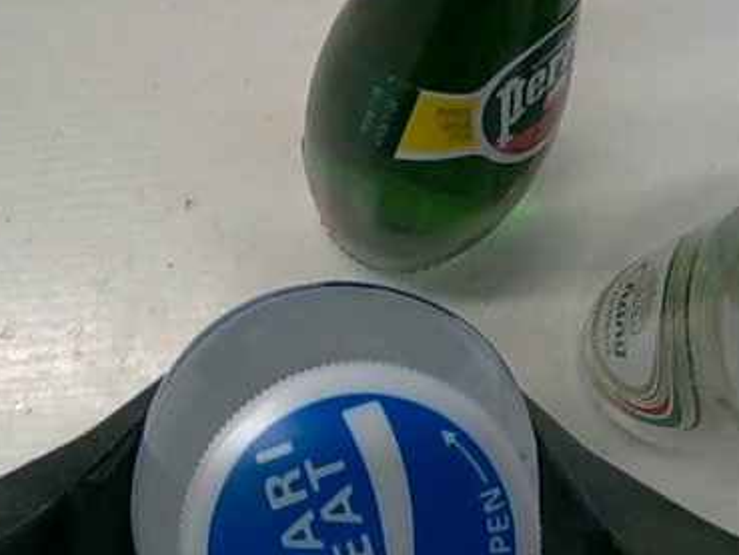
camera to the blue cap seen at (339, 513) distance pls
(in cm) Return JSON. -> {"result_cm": 8.1}
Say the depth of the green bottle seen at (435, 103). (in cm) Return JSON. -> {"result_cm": 16.4}
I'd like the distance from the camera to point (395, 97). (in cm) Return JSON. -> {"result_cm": 16.8}
